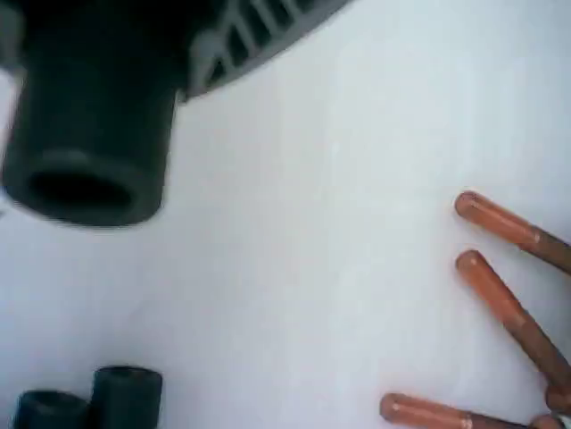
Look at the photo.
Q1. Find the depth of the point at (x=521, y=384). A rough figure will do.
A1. 205 millimeters.

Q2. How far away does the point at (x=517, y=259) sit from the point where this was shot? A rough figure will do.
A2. Around 212 millimeters.

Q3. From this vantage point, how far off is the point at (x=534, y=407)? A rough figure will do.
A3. The camera is 203 millimeters from the point at (x=534, y=407).

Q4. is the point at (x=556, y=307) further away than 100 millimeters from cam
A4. Yes

